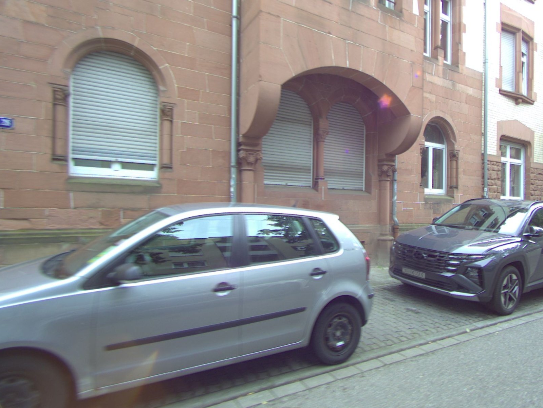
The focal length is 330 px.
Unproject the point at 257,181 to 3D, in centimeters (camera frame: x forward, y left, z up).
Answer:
(660, 28, 42)

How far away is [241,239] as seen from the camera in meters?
2.82

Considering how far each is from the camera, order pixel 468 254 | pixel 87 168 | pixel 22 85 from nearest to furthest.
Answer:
pixel 468 254
pixel 22 85
pixel 87 168

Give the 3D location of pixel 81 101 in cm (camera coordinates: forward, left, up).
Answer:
(553, 301, 155)

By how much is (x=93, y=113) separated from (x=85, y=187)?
1184 millimetres

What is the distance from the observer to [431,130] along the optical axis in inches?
396

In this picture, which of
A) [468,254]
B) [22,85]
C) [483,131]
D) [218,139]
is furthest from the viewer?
[483,131]

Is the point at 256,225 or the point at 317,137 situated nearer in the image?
the point at 256,225

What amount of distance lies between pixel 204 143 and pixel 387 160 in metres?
4.42

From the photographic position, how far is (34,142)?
502cm

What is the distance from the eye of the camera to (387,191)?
8225 mm

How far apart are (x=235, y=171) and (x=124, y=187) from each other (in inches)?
74.7

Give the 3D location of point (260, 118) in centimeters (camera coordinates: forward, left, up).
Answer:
(588, 19, 143)

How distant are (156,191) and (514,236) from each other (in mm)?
5721

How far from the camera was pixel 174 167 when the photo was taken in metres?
5.89

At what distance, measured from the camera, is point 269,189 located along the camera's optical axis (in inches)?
266

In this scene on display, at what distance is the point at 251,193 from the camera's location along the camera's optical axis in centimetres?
651

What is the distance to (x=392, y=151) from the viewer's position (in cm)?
800

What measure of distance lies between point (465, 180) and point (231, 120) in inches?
298

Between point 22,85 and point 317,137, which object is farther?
point 317,137

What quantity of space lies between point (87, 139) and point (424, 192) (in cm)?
800

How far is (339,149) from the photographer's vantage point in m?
7.89

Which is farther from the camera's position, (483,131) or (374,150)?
(483,131)
